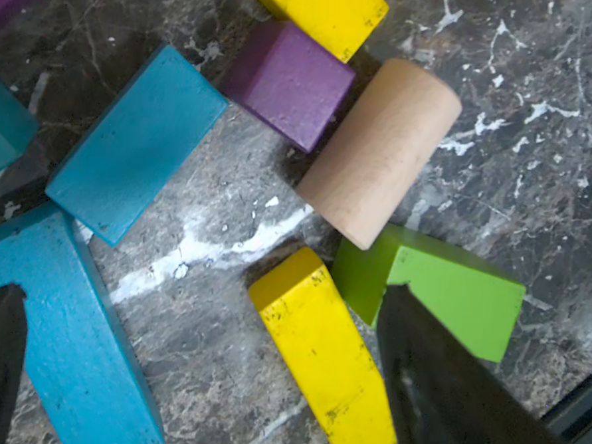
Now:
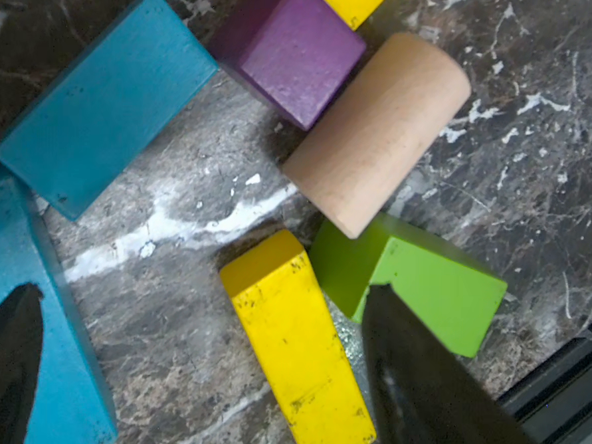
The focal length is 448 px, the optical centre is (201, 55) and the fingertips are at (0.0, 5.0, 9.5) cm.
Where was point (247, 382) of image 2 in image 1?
[284, 396]
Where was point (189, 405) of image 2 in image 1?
[231, 419]
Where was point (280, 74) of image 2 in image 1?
[279, 105]
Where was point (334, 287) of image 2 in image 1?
[356, 298]
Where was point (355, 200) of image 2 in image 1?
[361, 213]
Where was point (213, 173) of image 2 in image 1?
[235, 198]
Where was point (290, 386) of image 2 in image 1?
[323, 396]
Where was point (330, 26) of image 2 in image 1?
[319, 60]
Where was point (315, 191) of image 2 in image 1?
[324, 207]
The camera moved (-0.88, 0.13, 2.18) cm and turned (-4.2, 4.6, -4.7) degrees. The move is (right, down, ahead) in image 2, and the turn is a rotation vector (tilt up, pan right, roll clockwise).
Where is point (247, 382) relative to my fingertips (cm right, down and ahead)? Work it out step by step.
In image 1: (284, 396)
Lens distortion: small
Without the rotation = (284, 396) rotated by (4.2, -4.6, 4.7) degrees = (219, 348)
Shift in y = 348 - 382 = -34 px
Pixels from centre = 348 - 55 = 293 px
Depth = (focal length × move down - pixels from centre × move ahead) / shift = (448 × 0.13 - 293 × 2.18) / (-34) = (58.24 - 638.74) / (-34) = -580.5 / (-34) = 17.1 cm
Right of the camera ≈ 1.8 cm
Down from the camera ≈ 11.7 cm
From the fingertips = (right, down, depth) - fingertips = (1.8, 11.7, 17.1) - (0.0, 5.0, 9.5) = (1.8, 6.7, 7.6) cm
Between the fingers? no
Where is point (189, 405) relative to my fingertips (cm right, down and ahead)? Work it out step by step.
In image 1: (231, 419)
Lens distortion: small
Without the rotation = (231, 419) rotated by (4.2, -4.6, 4.7) degrees = (167, 367)
Shift in y = 367 - 405 = -38 px
Pixels from centre = 367 - 55 = 312 px
Depth = (focal length × move down - pixels from centre × move ahead) / shift = (448 × 0.13 - 312 × 2.18) / (-38) = (58.24 - 680.16) / (-38) = -621.92 / (-38) = 16.4 cm
Right of the camera ≈ -0.4 cm
Down from the camera ≈ 12.0 cm
From the fingertips = (right, down, depth) - fingertips = (-0.4, 12.0, 16.4) - (0.0, 5.0, 9.5) = (-0.4, 7.0, 6.9) cm
Between the fingers? no
